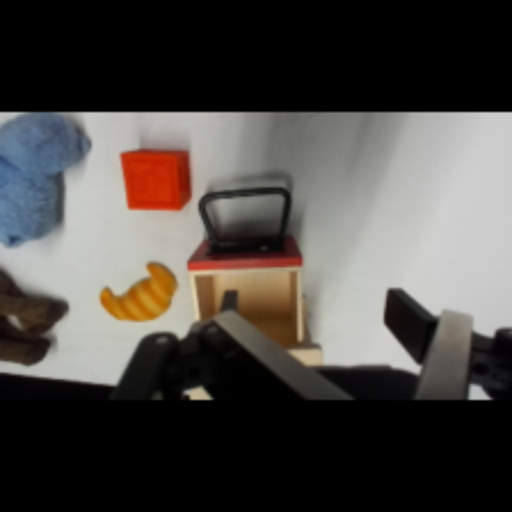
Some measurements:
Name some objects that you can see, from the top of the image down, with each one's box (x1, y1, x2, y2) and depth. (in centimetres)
blue plush toy: [0, 112, 91, 247], 26.5 cm
red block: [121, 151, 192, 210], 28.1 cm
wooden drawer box: [187, 238, 322, 366], 38.4 cm
orange toy croissant: [101, 263, 178, 322], 37.0 cm
brown plush toy: [0, 272, 69, 366], 40.0 cm

